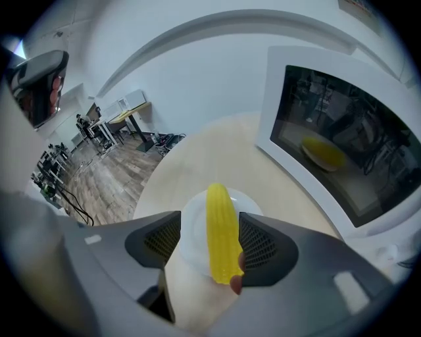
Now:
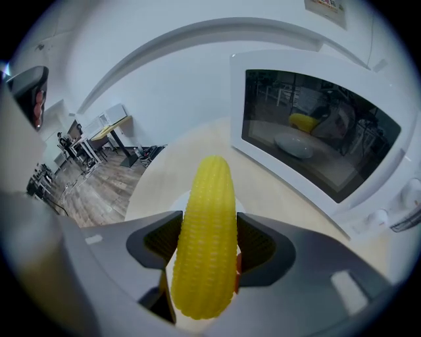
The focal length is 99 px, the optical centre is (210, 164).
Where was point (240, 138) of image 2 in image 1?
[268, 139]
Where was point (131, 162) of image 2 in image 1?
[146, 147]
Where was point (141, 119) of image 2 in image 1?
[159, 106]
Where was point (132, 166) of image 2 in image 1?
[147, 152]
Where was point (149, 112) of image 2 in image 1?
[169, 100]
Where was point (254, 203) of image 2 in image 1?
[273, 211]
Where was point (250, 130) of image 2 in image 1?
[281, 132]
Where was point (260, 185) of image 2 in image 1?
[281, 192]
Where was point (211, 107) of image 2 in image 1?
[233, 100]
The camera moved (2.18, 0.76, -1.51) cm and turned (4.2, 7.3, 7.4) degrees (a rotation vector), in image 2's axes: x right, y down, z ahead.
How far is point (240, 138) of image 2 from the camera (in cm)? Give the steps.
Same point in image 1: (268, 139)
Lens distortion: too large to triangulate
Depth by eye ~ 26.5 cm
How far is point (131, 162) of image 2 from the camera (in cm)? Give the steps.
Same point in image 1: (146, 147)
Lens distortion: too large to triangulate
Depth by eye ~ 151.2 cm
